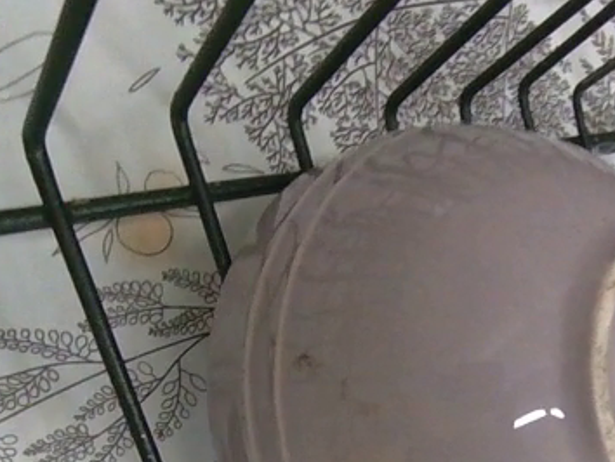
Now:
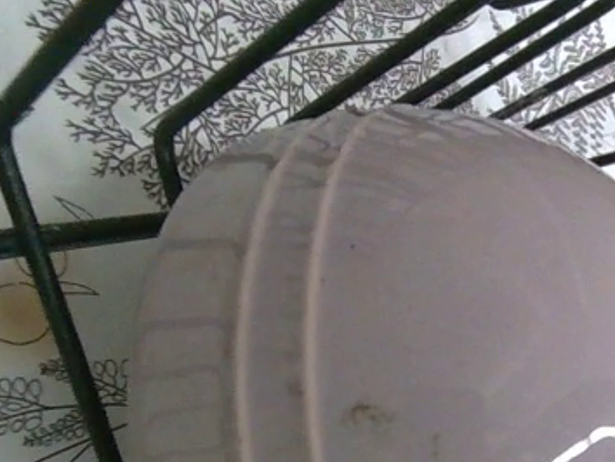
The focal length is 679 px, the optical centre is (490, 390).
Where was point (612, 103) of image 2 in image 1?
out of view
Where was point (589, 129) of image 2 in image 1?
out of view
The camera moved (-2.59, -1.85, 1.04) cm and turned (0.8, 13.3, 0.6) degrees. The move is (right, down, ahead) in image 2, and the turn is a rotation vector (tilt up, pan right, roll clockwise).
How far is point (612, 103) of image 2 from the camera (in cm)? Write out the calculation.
Same point in image 1: out of view, so can't triangulate
Estimated depth ≈ 34.6 cm
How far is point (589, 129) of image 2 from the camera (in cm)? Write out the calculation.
Same point in image 1: out of view, so can't triangulate
Estimated depth ≈ 32.1 cm
